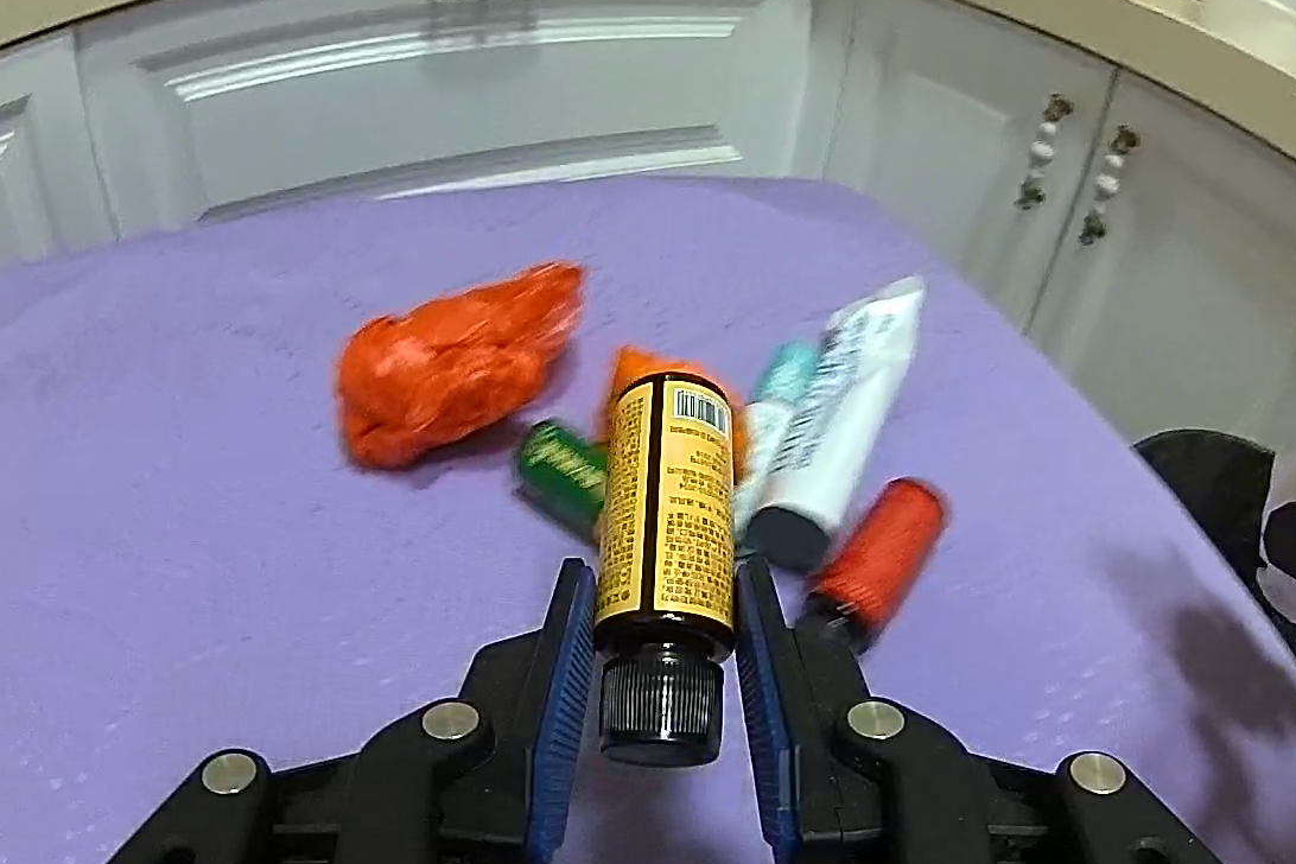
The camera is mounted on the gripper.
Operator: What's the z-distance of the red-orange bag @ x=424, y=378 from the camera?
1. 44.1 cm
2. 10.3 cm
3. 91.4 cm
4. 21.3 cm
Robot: 4
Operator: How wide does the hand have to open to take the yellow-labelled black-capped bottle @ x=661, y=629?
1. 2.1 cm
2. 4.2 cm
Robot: 1
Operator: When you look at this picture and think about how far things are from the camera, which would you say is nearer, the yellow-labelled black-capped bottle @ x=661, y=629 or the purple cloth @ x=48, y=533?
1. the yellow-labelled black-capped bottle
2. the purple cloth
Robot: 1
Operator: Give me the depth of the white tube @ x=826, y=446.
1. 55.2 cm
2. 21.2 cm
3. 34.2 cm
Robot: 2
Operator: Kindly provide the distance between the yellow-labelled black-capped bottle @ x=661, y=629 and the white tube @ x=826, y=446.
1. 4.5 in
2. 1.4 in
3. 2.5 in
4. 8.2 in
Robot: 1
